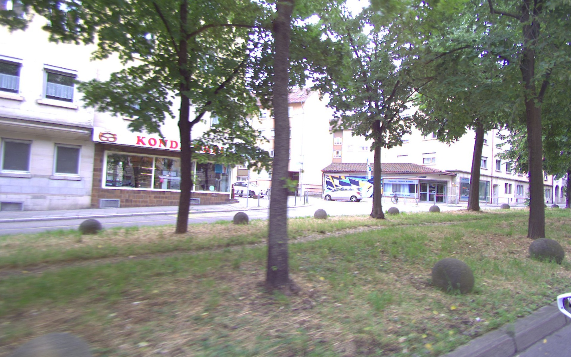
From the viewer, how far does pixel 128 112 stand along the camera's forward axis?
5923mm

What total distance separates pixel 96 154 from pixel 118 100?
1121 centimetres

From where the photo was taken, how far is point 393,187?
33754 mm

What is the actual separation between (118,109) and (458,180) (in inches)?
1379

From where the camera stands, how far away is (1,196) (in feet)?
43.3

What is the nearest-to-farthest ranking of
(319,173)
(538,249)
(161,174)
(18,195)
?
(538,249), (18,195), (161,174), (319,173)

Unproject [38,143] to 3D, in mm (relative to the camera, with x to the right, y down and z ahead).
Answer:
(-11815, -1690, 13903)

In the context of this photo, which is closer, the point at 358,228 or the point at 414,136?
the point at 358,228

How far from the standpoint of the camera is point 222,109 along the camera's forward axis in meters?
6.35

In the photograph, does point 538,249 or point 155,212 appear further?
point 155,212

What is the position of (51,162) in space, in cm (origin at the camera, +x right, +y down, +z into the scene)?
(-1148, -84, 1422)

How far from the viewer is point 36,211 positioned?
43.0 feet

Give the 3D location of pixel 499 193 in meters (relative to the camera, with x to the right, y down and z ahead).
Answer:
(28.18, 1.60, 38.93)

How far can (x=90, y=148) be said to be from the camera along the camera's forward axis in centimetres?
1491

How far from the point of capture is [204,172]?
2232 centimetres

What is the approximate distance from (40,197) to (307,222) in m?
13.3

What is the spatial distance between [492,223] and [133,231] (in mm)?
10795

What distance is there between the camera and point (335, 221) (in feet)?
31.1

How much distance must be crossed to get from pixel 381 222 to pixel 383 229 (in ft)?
5.85

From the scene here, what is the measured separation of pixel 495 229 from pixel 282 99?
7.20m

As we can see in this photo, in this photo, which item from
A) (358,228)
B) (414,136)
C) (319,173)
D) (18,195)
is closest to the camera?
(358,228)

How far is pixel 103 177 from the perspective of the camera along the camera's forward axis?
15095 millimetres

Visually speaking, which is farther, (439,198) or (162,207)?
(439,198)
